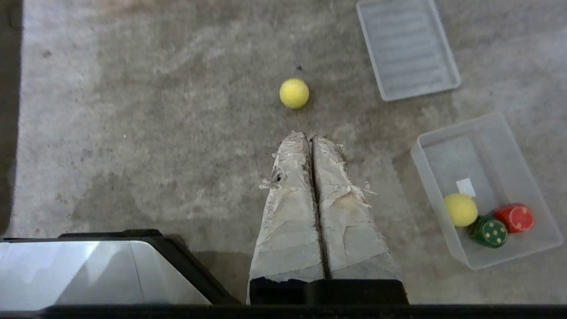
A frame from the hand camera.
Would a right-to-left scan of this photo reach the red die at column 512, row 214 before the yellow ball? yes
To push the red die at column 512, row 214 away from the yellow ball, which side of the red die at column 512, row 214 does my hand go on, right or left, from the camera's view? left
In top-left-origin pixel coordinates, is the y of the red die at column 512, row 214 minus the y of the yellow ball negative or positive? positive
